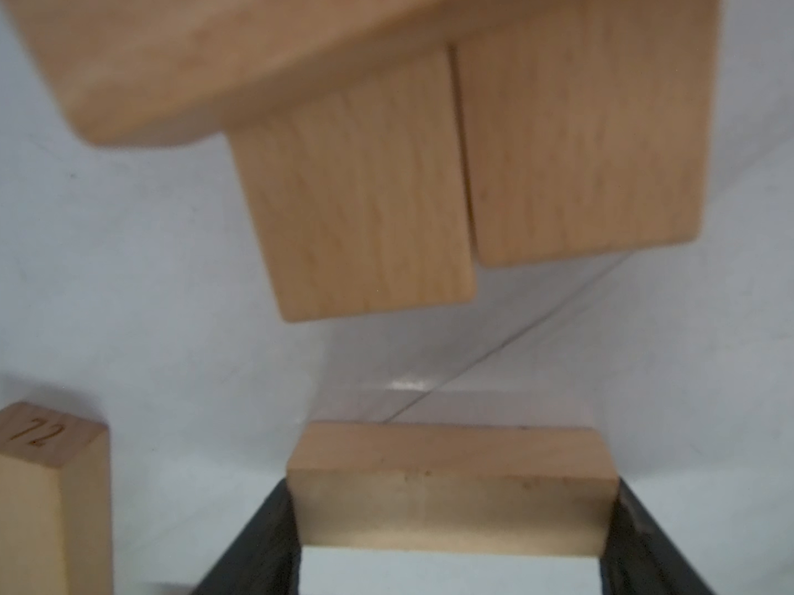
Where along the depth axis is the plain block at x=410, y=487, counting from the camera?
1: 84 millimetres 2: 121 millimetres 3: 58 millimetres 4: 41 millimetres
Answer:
1
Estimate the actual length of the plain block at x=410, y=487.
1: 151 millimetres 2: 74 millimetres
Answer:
2
